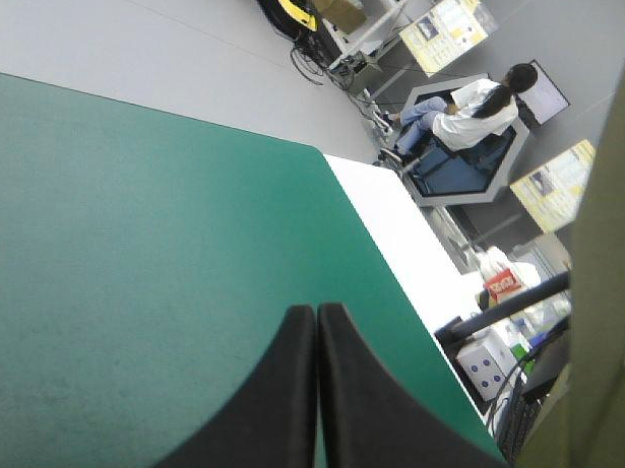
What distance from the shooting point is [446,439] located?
0.219 ft

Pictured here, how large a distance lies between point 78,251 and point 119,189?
0.098 meters

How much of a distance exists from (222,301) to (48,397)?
21.0 cm

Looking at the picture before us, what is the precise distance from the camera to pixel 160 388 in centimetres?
44.1

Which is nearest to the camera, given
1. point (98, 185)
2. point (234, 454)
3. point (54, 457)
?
point (234, 454)

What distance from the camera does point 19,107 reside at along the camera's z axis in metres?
0.489

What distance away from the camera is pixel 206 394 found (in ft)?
1.553

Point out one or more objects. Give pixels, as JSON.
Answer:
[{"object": "box", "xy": [600, 346]}]

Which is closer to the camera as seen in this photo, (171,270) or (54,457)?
(54,457)

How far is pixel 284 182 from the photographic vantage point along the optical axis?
2.657ft

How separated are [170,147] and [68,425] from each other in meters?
0.361

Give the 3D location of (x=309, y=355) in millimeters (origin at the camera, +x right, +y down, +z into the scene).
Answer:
(-1, 22, 93)

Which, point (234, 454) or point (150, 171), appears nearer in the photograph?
point (234, 454)

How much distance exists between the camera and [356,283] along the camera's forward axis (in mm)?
804

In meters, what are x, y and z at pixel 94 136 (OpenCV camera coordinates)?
(-0.236, -0.106, 0.542)

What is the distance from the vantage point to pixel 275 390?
82mm

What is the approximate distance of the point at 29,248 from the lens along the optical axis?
419 millimetres

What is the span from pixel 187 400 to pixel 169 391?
0.020 m
